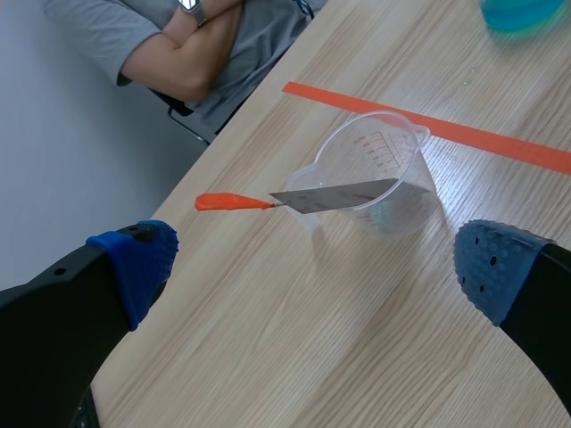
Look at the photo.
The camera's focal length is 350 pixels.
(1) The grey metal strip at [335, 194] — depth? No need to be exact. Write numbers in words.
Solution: Two hundred seventy-seven millimetres.
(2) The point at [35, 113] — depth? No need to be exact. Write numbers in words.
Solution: Six hundred ninety-nine millimetres.
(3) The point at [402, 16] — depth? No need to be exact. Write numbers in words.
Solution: Four hundred seventy-two millimetres.
